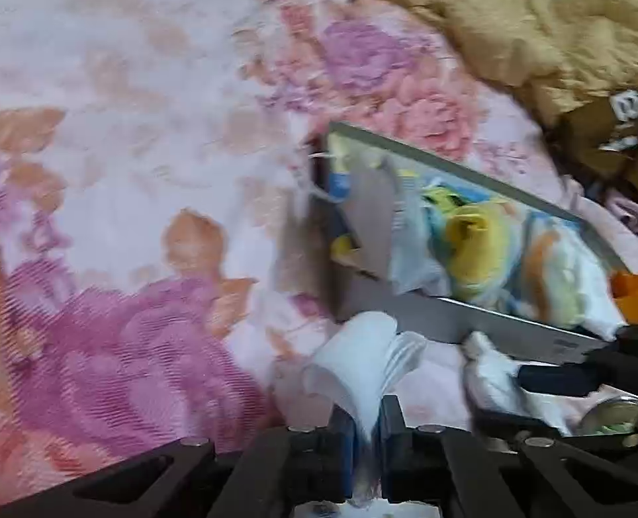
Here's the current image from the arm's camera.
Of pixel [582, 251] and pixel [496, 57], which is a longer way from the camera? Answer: Pixel [496, 57]
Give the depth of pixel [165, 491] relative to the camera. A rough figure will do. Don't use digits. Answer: Seven centimetres
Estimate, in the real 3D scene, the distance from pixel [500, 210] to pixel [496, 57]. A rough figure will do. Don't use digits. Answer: Thirty-nine centimetres
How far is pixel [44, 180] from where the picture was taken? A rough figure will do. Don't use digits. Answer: Sixteen centimetres
